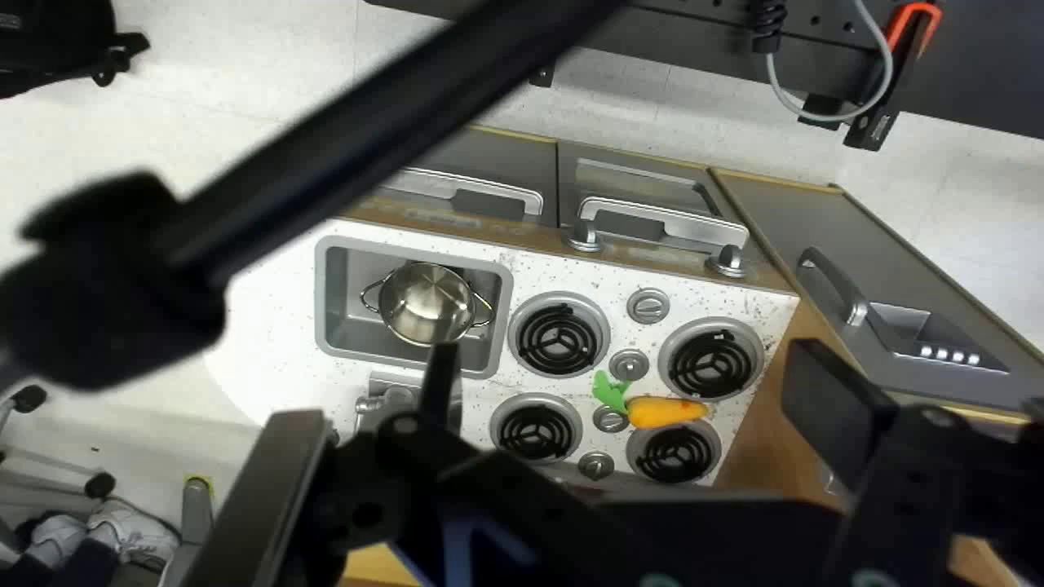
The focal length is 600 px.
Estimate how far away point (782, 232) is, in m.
0.94
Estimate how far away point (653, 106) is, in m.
1.15
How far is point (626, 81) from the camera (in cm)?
113.2
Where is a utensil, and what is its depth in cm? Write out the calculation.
Pixel: (426, 298)
Opposite edges: (392, 271), (461, 337)
Size in the image = sqrt((461 - 392)^2 + (337 - 271)^2) = 95 px
Actual size ≈ 12.5 cm
Distance from the camera = focal length * actual size / size in the image = 600 * 12.5 / 95 = 78.9 cm
